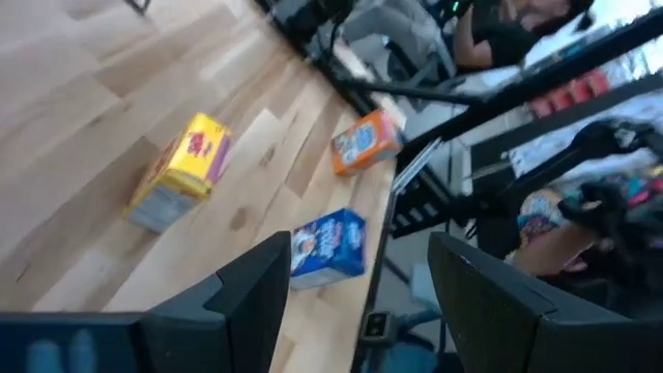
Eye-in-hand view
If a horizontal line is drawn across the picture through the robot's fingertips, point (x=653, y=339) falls below it.
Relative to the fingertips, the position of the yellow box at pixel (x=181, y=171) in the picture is higher.
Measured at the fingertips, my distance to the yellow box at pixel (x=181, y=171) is 22 cm.
